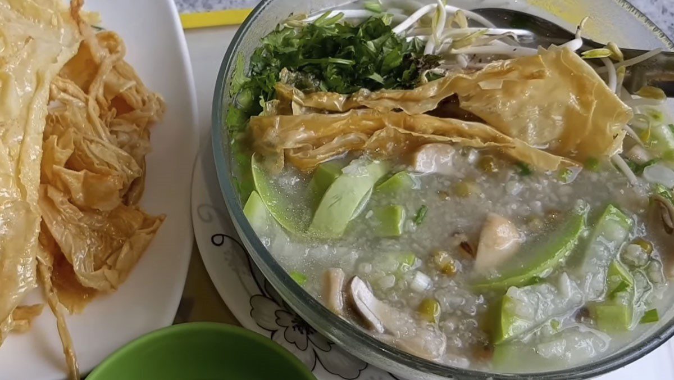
Determine the distance from the spot at (95,129) to the bean sprout located at (469,31). Answer: 0.153 metres
What is the true 3D distance from the green squash piece located at (549,352) to the sliced mushroom located at (396,324)? Answer: 0.051 metres
Depth ordering question: the bean sprout located at (469,31) in front of the sliced mushroom located at (396,324) relative to the camera? Answer: no
Is the green squash piece located at (549,352) nearer the camera than the spot at (95,129) is? Answer: yes
Depth reading at the fried bean curd sheet strip located at (508,103)? Answer: 0.337 metres
